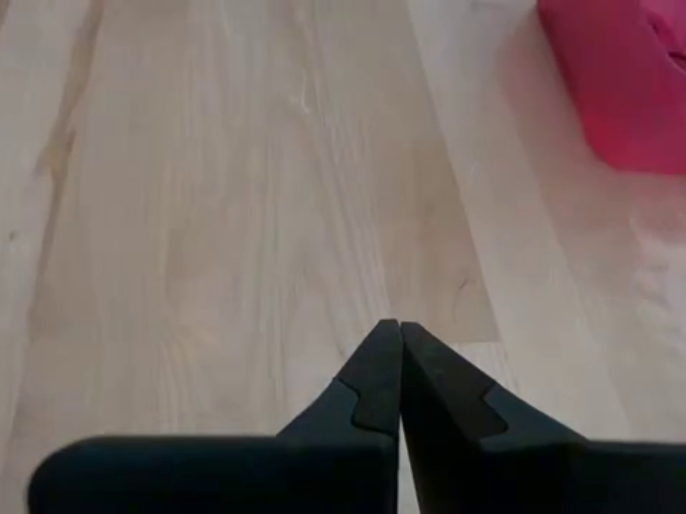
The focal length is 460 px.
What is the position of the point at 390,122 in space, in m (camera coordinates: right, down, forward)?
(0.027, -0.075, 0.257)

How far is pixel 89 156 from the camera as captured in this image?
219 millimetres

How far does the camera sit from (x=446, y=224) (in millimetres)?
228

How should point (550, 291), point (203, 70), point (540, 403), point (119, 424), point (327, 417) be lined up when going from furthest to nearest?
point (203, 70)
point (550, 291)
point (540, 403)
point (119, 424)
point (327, 417)

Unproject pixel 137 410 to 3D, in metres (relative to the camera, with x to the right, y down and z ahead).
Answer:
(-0.074, 0.056, 0.169)

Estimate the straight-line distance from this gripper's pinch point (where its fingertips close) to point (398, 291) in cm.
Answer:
9.8

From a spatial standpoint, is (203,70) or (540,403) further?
(203,70)

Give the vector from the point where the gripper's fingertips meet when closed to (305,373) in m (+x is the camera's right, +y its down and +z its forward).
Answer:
(-0.029, 0.027, 0.075)

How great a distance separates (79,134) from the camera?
22.4 cm

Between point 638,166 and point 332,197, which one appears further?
point 638,166

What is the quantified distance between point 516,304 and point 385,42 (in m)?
0.18

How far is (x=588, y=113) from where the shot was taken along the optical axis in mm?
273

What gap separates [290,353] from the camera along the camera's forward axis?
18.6 cm

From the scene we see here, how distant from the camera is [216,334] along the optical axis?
7.33 inches

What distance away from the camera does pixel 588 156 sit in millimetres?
267

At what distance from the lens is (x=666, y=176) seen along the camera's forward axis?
268 mm

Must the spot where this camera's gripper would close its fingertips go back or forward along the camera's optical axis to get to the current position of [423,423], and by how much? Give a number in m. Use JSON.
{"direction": "back", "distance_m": 0.030}

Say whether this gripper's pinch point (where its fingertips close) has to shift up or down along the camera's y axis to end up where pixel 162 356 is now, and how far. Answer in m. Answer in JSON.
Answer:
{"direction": "down", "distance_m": 0.019}

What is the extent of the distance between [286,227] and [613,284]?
0.535 ft

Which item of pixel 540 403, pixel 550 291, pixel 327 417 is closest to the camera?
pixel 327 417

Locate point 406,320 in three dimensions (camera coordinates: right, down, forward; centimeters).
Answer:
(2.8, 2.8, 20.0)

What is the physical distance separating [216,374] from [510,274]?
140mm

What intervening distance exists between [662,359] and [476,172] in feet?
0.42

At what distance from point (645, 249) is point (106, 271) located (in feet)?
0.86

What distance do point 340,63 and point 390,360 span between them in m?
0.23

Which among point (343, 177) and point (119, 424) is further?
point (343, 177)

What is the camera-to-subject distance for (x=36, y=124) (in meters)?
0.22
